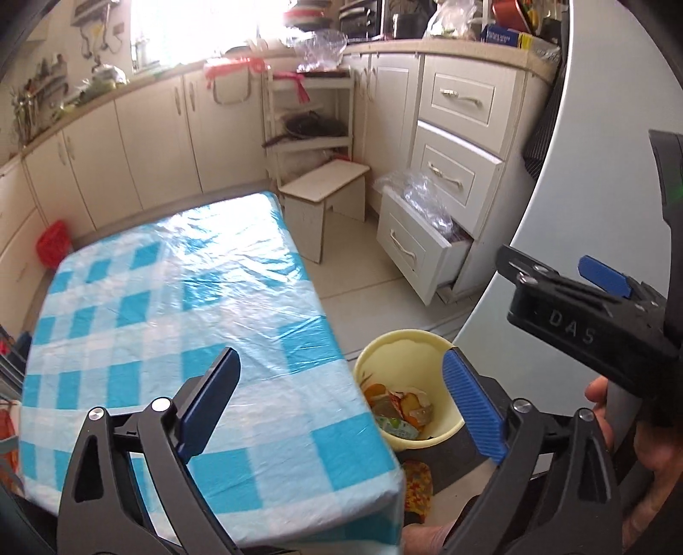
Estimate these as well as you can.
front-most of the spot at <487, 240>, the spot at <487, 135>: the spot at <487, 135>
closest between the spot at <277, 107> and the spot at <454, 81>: the spot at <454, 81>
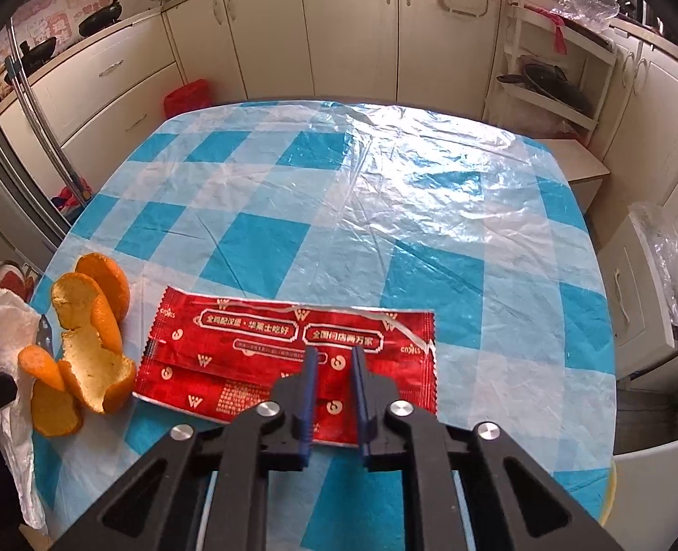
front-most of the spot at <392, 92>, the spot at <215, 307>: the spot at <215, 307>
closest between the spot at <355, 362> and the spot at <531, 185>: the spot at <355, 362>
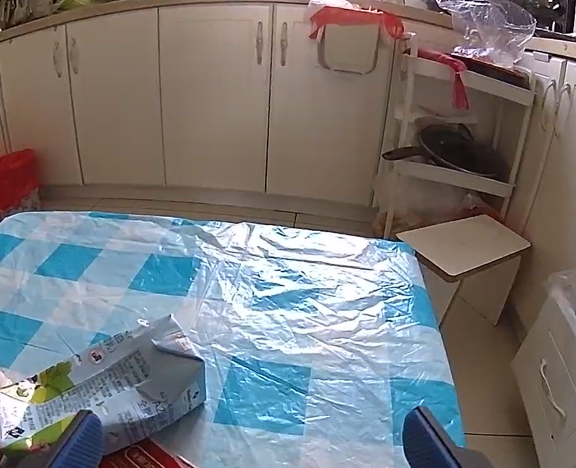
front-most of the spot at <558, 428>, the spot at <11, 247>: the spot at <11, 247>
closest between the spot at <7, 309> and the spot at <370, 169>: the spot at <7, 309>
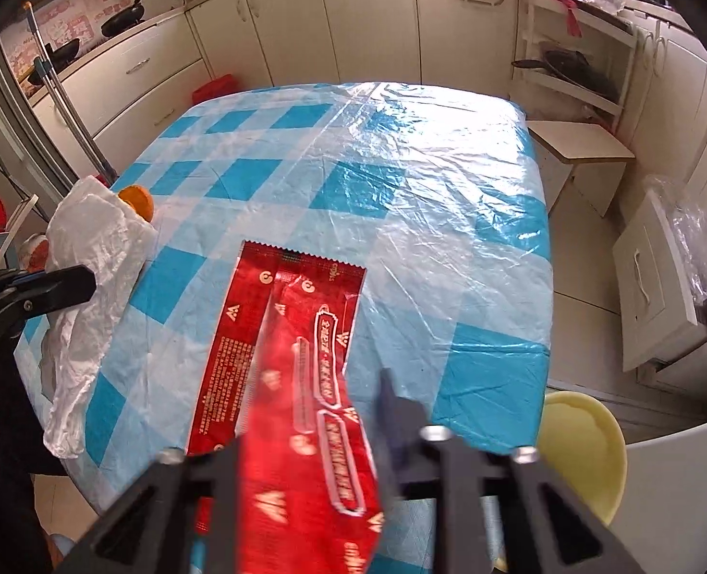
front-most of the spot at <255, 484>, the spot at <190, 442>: the spot at <255, 484>
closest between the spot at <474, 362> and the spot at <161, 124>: the spot at <474, 362>
